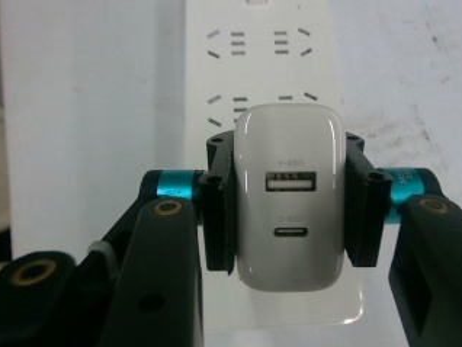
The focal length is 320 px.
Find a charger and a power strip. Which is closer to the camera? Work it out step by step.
Charger: pixel (288, 134), depth: about 9.5 cm
Power strip: pixel (260, 45), depth: about 18.4 cm
Compare the depths: 9.5 < 18.4
Closer: charger
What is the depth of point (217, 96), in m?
0.17
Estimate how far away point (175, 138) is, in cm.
20.0
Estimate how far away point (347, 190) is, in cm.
9.6
